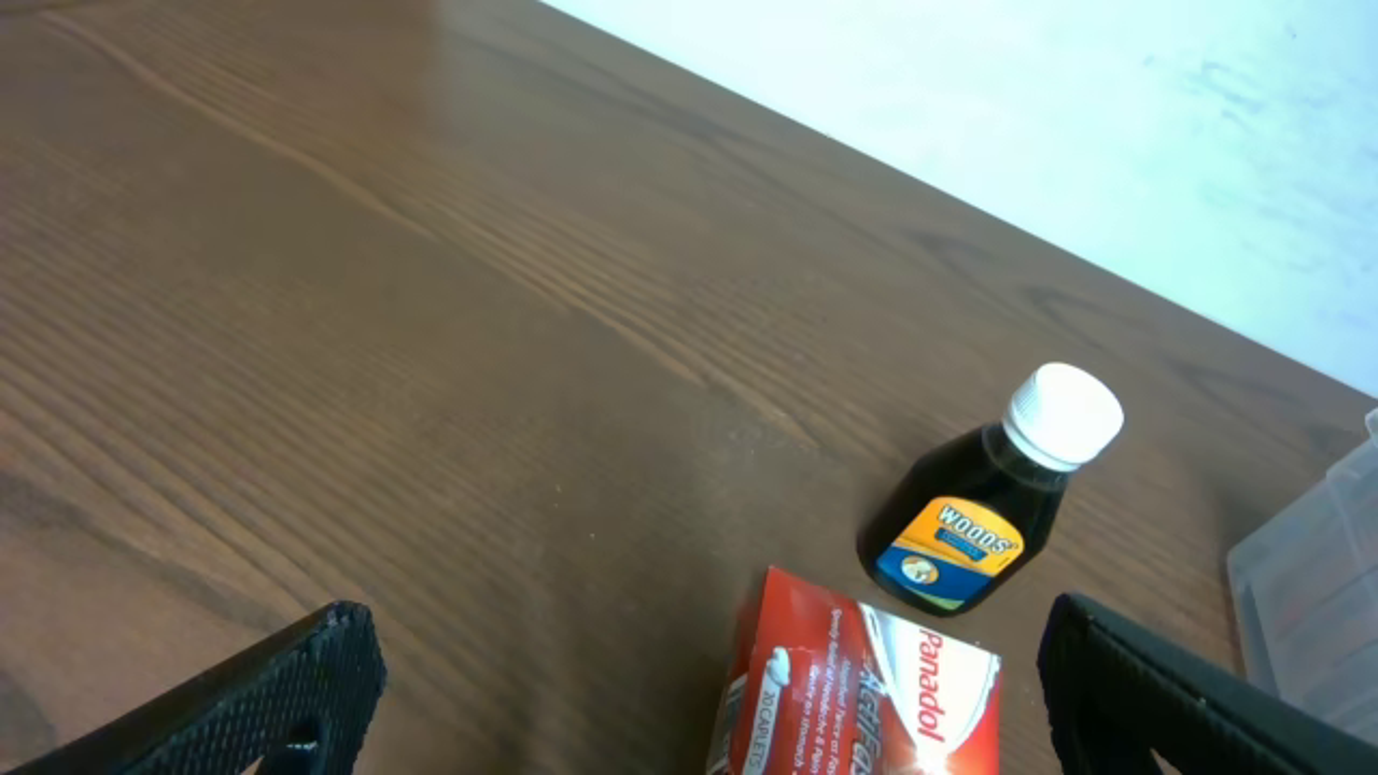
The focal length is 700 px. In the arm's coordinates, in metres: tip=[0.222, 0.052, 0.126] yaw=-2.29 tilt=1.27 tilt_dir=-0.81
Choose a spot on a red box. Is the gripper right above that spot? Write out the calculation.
Red box: at (883, 689)
Spot straight below the gripper: below the image
Error right in the image ≈ 0.094 m
Error up in the image ≈ 0.046 m
Image right, in the arm's axes = (cos(yaw), sin(yaw)) = (cos(-2.29), sin(-2.29)) = (-0.659, -0.752)
Image up, in the arm's axes = (-sin(yaw), cos(yaw)) = (0.752, -0.659)
Move = error right × image right + error up × image up = 0.094 × (-0.659, -0.752) + 0.046 × (0.752, -0.659) = (-0.027, -0.101) m
Goal = tip + move = (0.222, 0.052) + (-0.027, -0.101) = (0.195, -0.049) m
Distance to move = √((-0.027)² + (-0.101)²) = 0.105 m
Lined up (within 0.02 m)? 0.105 ≥ 0.02, so no
